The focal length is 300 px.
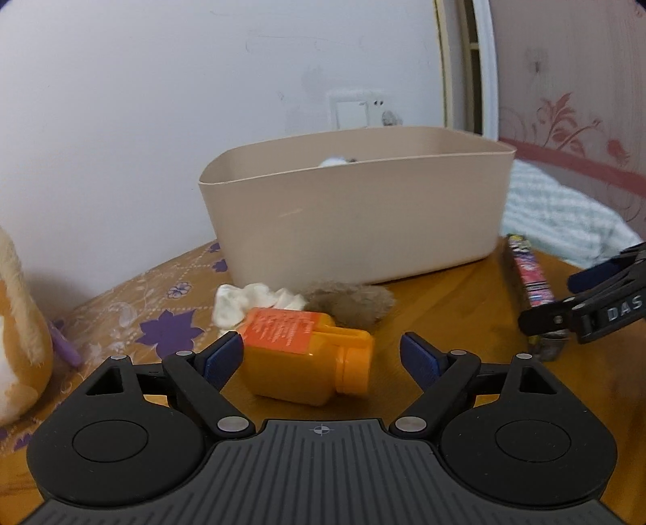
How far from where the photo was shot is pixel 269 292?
7.93 inches

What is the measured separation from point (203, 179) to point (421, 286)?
0.21 m

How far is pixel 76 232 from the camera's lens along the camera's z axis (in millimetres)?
279

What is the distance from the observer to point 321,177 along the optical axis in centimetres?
19.9

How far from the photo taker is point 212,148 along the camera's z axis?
1.192 feet

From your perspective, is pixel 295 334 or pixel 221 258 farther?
pixel 221 258

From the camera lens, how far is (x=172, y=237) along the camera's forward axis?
37.1 cm

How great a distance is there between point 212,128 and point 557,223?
0.51 meters

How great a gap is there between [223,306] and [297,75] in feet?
1.23

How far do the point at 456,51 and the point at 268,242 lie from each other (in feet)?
2.52

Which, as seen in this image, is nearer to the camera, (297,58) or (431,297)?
(431,297)

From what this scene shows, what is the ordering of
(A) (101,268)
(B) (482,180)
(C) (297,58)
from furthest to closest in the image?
(C) (297,58) → (A) (101,268) → (B) (482,180)

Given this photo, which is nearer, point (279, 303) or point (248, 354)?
point (248, 354)

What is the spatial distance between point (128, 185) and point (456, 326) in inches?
15.17

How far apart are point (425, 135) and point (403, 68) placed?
279mm

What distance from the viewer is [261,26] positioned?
1.067ft

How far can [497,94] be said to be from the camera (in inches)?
21.72

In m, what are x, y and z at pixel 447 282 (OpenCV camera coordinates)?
(0.118, 0.017, 0.267)

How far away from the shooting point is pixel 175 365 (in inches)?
3.38

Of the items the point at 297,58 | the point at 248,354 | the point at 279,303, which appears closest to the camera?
the point at 248,354

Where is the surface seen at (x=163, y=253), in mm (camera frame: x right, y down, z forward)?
(-215, -15, 369)

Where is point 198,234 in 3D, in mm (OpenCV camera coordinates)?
(-172, -42, 396)

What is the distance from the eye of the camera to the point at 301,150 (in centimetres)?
37.7
